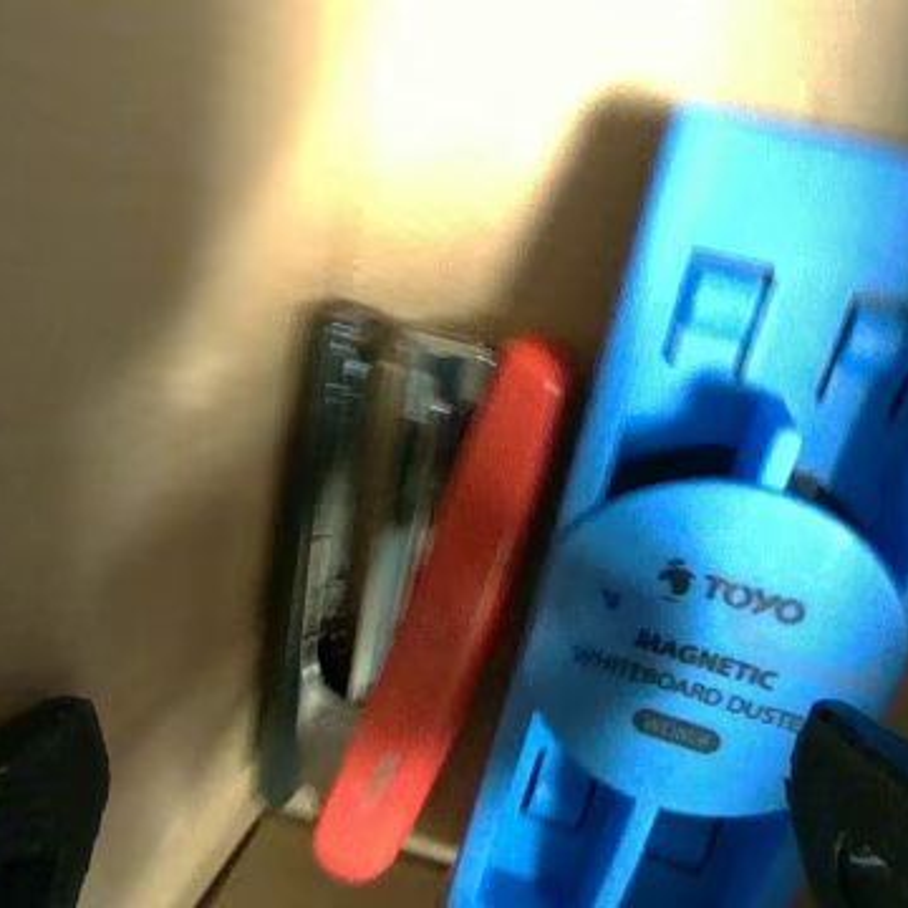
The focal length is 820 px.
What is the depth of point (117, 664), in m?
0.107
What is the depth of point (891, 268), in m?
0.101
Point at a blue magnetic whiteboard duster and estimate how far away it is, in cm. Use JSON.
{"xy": [737, 503], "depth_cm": 9.9}
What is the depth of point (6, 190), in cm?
7.0
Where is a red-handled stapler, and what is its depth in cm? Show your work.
Location: (430, 604)
Opposite edges: (412, 599), (495, 631)
Apparent size = sqrt((495 - 412)^2 + (631 - 599)^2) = 89 px
Physical size: about 1.4 cm
Distance from the camera = focal length * physical size / apparent size = 820 * 1.4 / 89 = 12.9 cm
